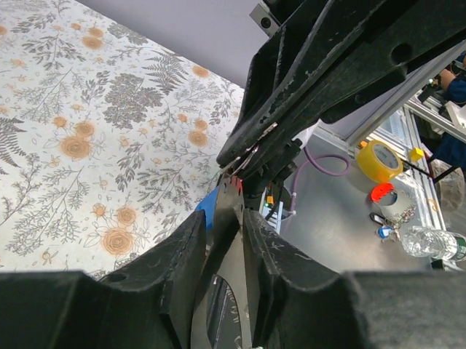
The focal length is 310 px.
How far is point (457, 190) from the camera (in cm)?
204.8
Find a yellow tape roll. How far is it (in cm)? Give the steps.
Position in the image: (379, 163)
Edges: (365, 147), (392, 177)
Size in the image = √((392 − 365)² + (177 − 147)²) = 40 px
True size ≈ 9.9 cm
Depth = focal length × true size / size in the image = 310 × 9.9 / 40 = 76.7 cm
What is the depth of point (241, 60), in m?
0.746
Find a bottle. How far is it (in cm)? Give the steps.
Position in the image: (435, 243)
Edges: (437, 258), (440, 231)
Size in the image = √((440 − 437)² + (258 − 231)²) = 27 px
True size ≈ 5.9 cm
Depth = focal length × true size / size in the image = 310 × 5.9 / 27 = 67.7 cm
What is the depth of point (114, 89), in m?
0.596
